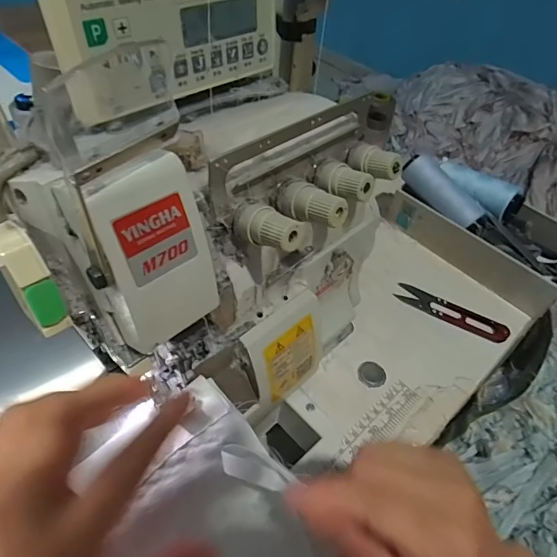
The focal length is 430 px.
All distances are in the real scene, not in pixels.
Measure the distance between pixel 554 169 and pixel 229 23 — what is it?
194.5 cm

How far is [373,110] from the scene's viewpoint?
1.752 ft

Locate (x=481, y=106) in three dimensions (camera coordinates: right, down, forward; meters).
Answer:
(0.921, -0.777, 1.929)

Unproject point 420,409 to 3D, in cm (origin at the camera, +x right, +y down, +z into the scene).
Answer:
(12.8, 11.8, 38.4)

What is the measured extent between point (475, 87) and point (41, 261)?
86.04 inches

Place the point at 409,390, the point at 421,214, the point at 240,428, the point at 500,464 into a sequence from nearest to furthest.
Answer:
the point at 240,428
the point at 409,390
the point at 421,214
the point at 500,464

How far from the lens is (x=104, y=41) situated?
8.83 inches

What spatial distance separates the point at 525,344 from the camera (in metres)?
0.540

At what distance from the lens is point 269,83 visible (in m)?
0.312

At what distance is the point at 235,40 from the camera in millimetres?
283

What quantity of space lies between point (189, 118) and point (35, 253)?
14.9cm

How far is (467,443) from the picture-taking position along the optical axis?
78.1cm

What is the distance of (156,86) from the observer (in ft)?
0.839

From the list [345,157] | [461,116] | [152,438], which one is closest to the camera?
[152,438]

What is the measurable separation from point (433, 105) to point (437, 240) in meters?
1.788

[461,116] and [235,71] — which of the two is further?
[461,116]

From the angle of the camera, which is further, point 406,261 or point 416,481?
point 406,261

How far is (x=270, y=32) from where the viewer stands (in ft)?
0.977

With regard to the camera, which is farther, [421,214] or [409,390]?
[421,214]

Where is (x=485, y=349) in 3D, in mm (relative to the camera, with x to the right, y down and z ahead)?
(213, 73, 440)

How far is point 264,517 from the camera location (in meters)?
0.248

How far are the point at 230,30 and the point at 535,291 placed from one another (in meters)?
0.393

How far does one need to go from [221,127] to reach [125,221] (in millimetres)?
132
